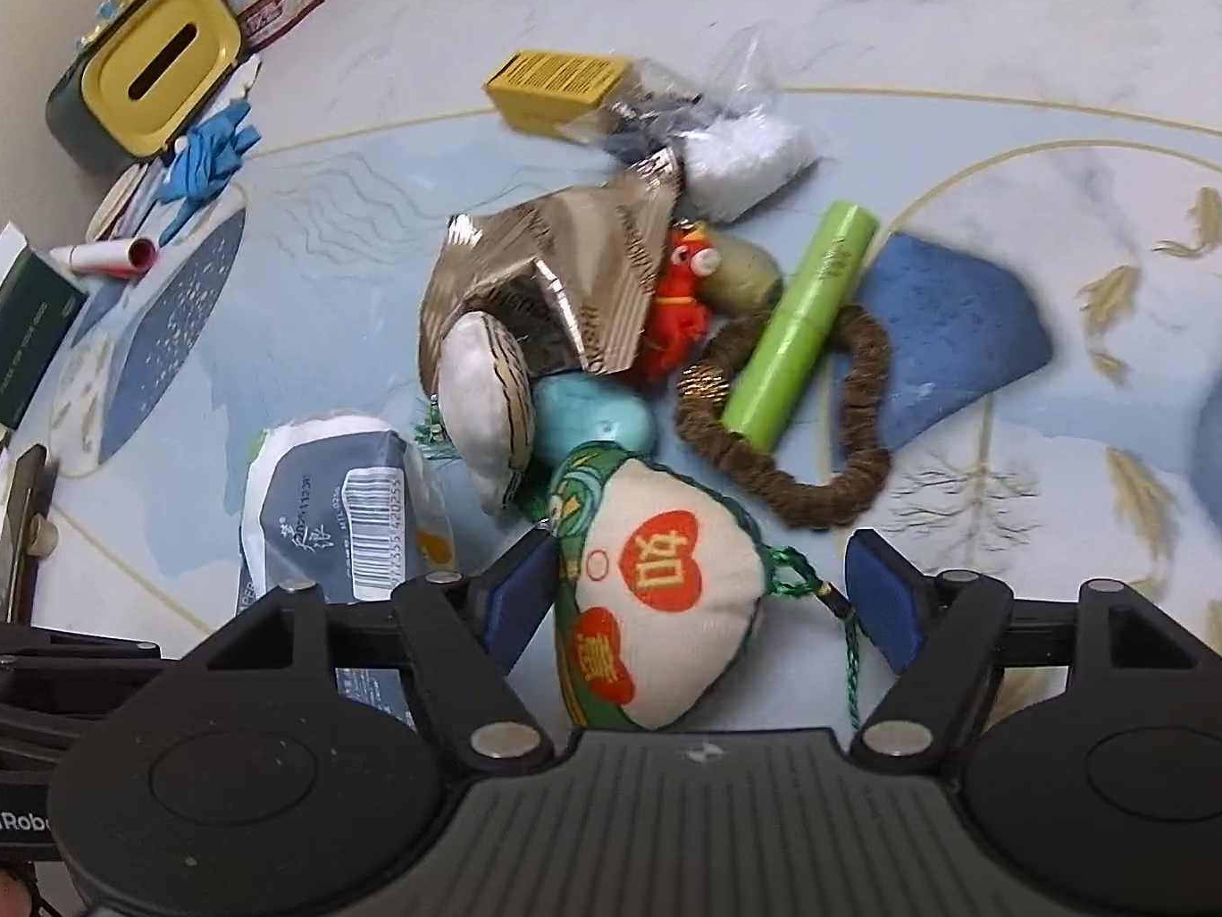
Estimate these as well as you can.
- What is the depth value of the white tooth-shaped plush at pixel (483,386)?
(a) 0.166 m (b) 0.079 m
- (a) 0.166 m
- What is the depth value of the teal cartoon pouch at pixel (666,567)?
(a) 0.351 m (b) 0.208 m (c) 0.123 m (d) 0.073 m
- (c) 0.123 m
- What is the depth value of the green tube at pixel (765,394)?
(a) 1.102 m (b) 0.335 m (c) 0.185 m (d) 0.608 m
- (c) 0.185 m
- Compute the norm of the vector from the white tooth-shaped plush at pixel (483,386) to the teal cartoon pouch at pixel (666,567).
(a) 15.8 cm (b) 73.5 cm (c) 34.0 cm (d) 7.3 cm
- (d) 7.3 cm
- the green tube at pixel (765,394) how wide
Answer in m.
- 0.017 m.
